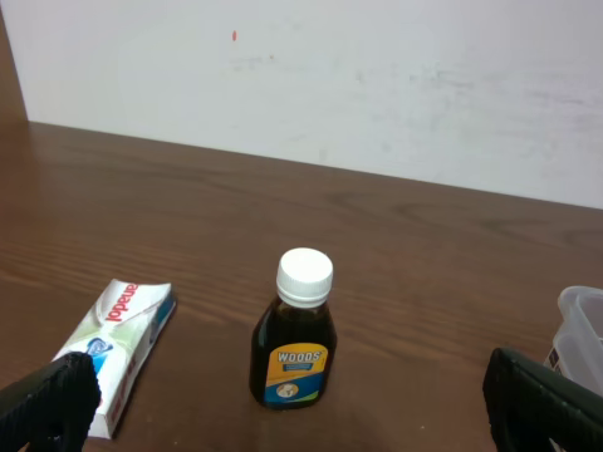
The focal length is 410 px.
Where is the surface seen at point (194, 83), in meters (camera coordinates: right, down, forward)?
(-0.155, -0.204, 0.578)

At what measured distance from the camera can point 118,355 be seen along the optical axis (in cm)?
25.0

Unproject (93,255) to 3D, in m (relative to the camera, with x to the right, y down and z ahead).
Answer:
(-0.198, 0.028, 0.378)

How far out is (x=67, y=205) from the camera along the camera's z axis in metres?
0.448

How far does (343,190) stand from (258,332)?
0.338 m

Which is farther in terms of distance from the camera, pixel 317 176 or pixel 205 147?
pixel 205 147

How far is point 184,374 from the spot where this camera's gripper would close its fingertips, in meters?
0.213

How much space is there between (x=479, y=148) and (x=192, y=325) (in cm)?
45.2

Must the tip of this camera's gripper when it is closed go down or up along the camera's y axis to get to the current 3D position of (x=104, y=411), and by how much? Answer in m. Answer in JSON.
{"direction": "down", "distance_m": 0.071}

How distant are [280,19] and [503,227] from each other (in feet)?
1.259

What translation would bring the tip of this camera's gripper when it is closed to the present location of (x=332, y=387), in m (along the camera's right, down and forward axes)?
(0.027, 0.079, 0.192)

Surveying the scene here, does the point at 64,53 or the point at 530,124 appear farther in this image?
the point at 64,53

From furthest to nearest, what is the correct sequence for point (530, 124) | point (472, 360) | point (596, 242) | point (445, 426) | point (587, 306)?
point (530, 124) > point (596, 242) > point (472, 360) > point (445, 426) > point (587, 306)

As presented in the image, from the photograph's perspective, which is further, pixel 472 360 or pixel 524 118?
pixel 524 118

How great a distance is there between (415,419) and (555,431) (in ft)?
0.725

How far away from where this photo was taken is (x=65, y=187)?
48.0cm

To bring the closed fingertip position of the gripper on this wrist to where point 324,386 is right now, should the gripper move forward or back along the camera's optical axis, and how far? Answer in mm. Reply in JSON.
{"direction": "forward", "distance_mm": 172}

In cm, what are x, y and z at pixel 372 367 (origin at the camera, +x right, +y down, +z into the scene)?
(5.2, 10.6, 30.6)

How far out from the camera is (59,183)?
484 millimetres

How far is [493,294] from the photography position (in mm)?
398

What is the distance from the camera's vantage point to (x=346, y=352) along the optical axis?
1.037 feet

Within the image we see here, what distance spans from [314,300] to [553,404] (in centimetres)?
14.8

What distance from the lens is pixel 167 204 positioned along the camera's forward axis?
47.2cm

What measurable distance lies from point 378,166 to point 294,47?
0.203 meters

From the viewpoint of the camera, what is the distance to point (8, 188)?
0.462 m

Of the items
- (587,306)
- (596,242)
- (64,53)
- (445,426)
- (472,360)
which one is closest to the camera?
(587,306)

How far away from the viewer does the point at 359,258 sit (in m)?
0.423
